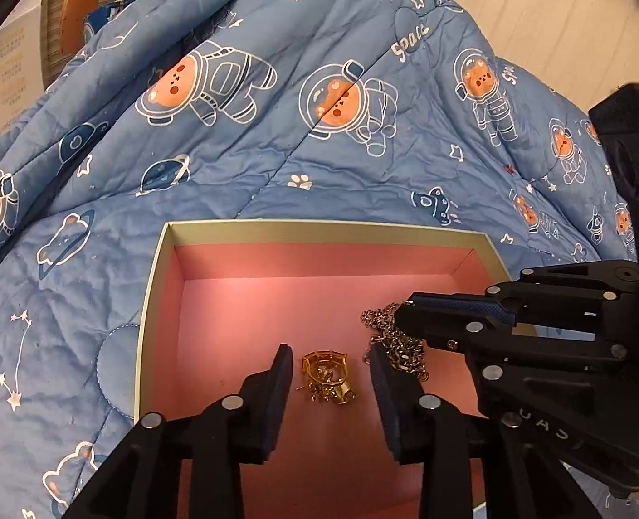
Operator: Calculate the distance from the spot at pixel column 320, row 320 to the spot at pixel column 268, row 54. Measure in cm.
Robot: About 21 cm.
Operator: Find the distance between the spot at pixel column 336, row 504 and the camera. Measure in cm.
Robot: About 10 cm.
Operator: Is distance camera to the spot at pixel column 248, row 280 smaller than 8.8 cm?
Robot: No.
Operator: Please determine whether the spot at pixel column 303, row 398 is closer to the camera than the spot at pixel column 320, row 320.
Robot: Yes.
Operator: Check whether the spot at pixel column 268, row 54 lies at a greater depth than the spot at pixel column 115, row 430.
Robot: Yes.
Operator: what is distance between the spot at pixel column 303, row 398 and the spot at pixel column 248, row 280
Measure in cm.
Robot: About 8 cm.
